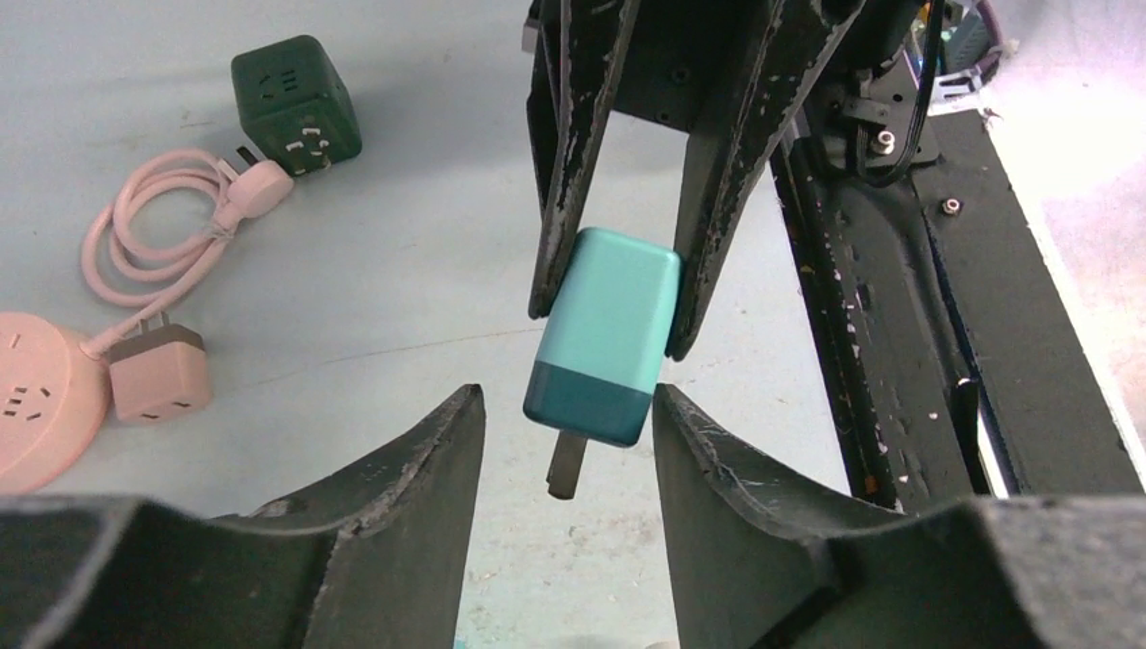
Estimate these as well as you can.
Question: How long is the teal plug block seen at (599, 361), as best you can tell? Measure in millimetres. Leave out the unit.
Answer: 43

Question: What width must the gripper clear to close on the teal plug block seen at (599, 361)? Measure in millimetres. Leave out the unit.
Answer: 25

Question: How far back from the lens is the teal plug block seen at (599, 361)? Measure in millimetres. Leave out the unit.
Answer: 121

